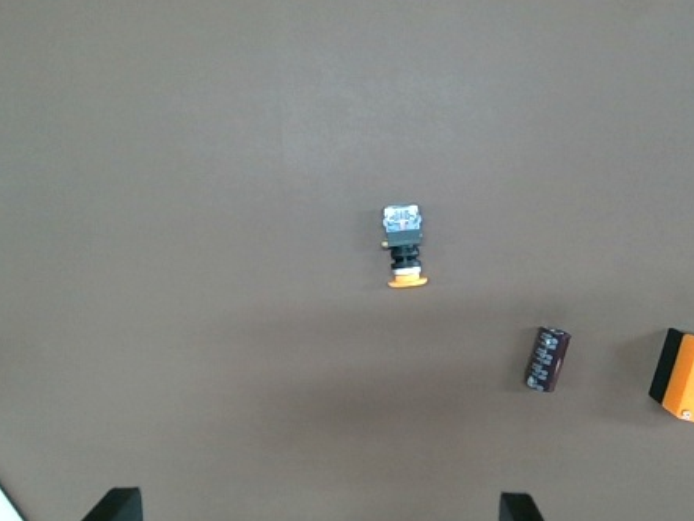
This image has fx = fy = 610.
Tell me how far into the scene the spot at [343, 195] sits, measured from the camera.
That's 61.3 cm.
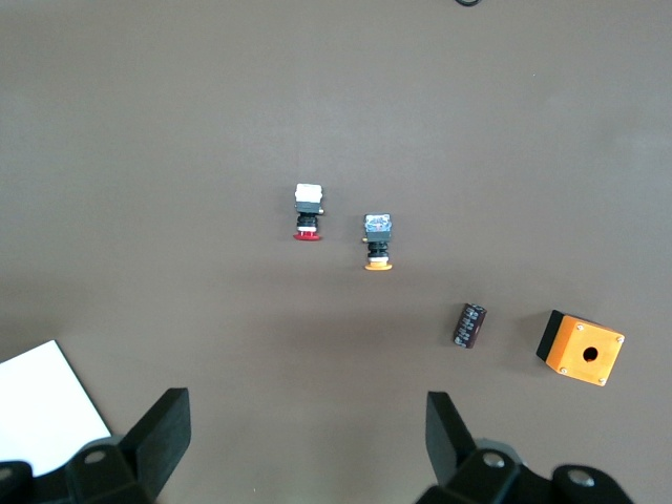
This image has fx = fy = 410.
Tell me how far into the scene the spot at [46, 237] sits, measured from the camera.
That's 60.5 cm.
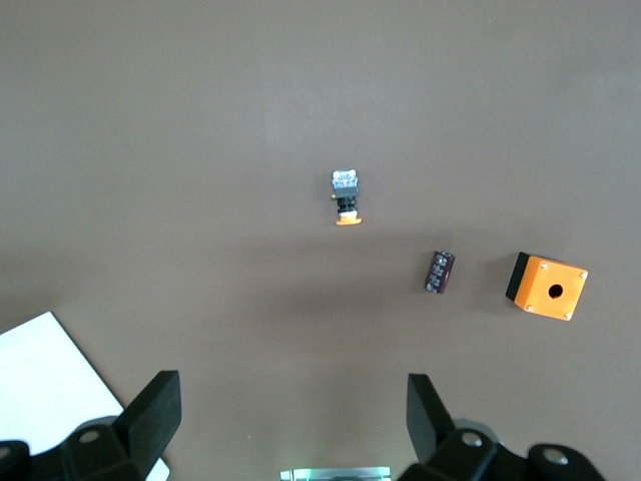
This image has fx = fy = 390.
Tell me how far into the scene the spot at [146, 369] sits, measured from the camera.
That's 65.8 cm.
